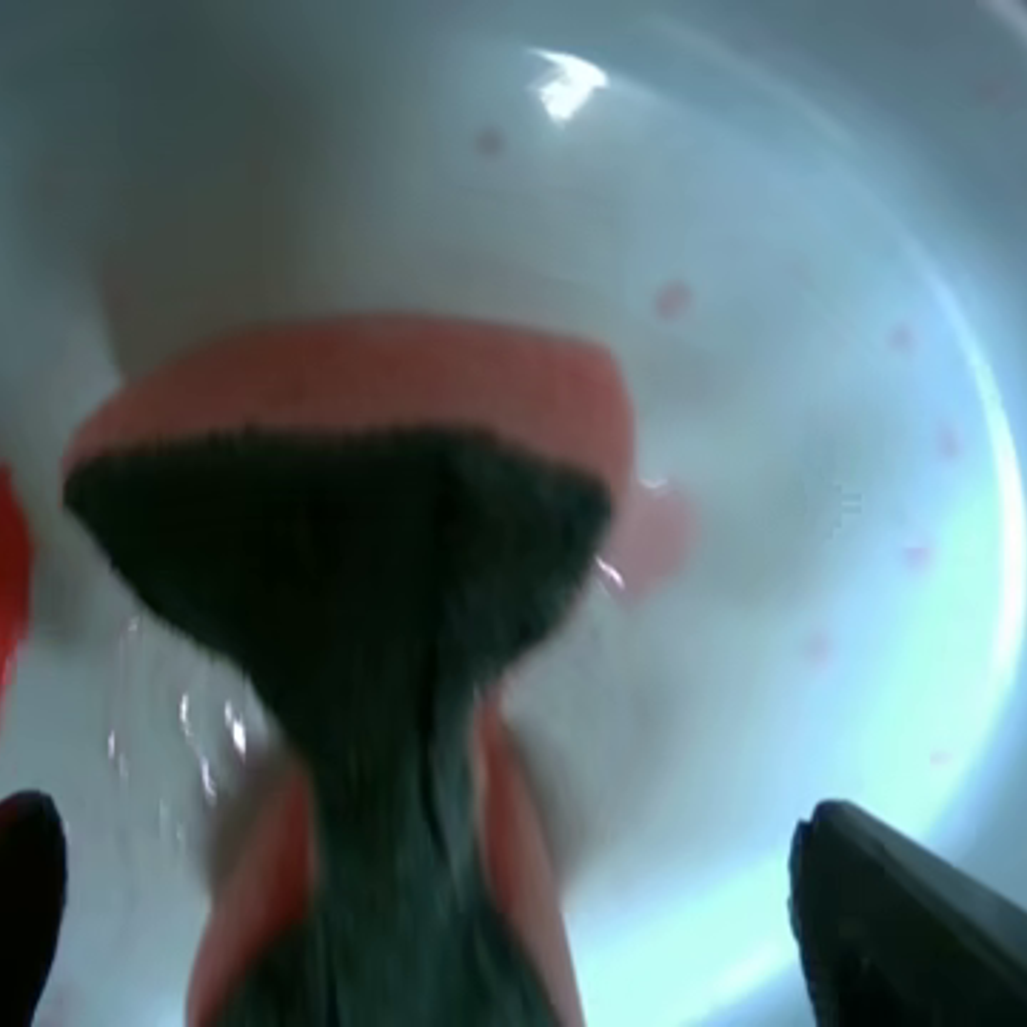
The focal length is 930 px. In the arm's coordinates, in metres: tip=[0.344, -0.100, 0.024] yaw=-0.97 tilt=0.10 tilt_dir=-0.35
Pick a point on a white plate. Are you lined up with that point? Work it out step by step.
White plate: pixel (880, 269)
Going straight down, the gripper lands at: (420, 844)
Offset right in the picture ≈ 0.047 m
Offset up in the picture ≈ 0.055 m
Picture right, in the arm's axes = (cos(yaw), sin(yaw)) = (cos(-0.97), sin(-0.97)) = (0.565, -0.825)
Picture up, in the arm's axes = (-sin(yaw), cos(yaw)) = (0.825, 0.565)
Move = offset right * picture right + offset up * picture up = 0.047 * (0.565, -0.825) + 0.055 * (0.825, 0.565) = (0.072, -0.008) m
Goal = tip + move = (0.344, -0.100) + (0.072, -0.008) = (0.416, -0.108) m
Length of the move = sqrt(0.072^2 + (-0.008)^2) = 0.072 m
Lined up (within 0.02 m)? 0.072 >= 0.02, so no
